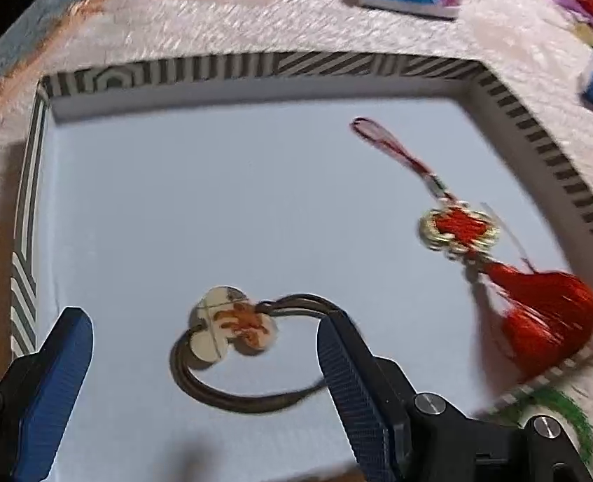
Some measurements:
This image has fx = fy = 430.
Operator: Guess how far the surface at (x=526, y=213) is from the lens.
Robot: 26.8 centimetres
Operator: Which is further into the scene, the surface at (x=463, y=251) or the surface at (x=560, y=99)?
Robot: the surface at (x=560, y=99)
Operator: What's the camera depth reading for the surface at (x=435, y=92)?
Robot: 31.9 centimetres
